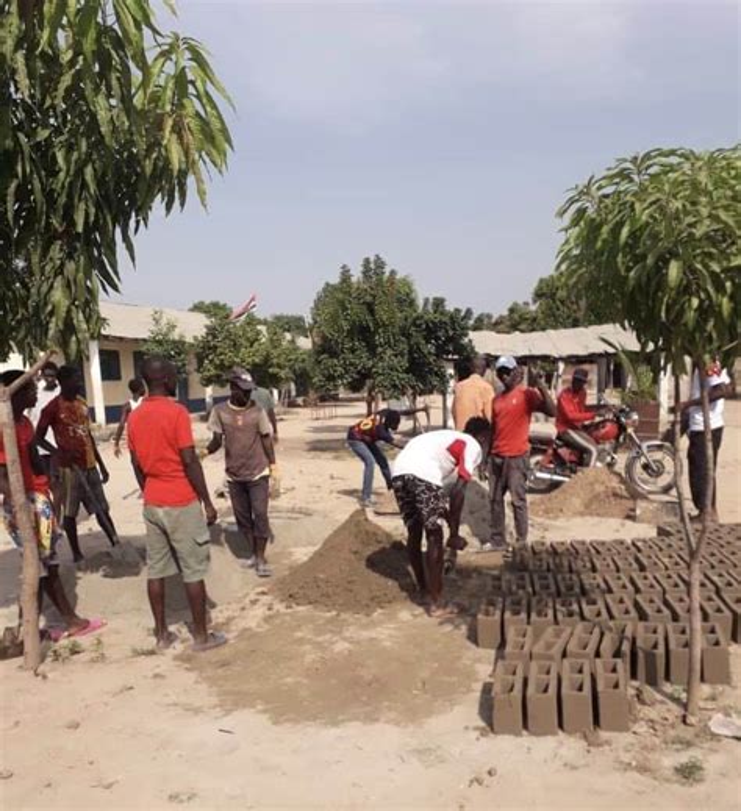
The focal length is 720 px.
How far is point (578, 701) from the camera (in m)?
3.25
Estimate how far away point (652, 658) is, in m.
3.75
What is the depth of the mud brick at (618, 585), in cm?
480.1
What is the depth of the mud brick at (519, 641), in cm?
391.0
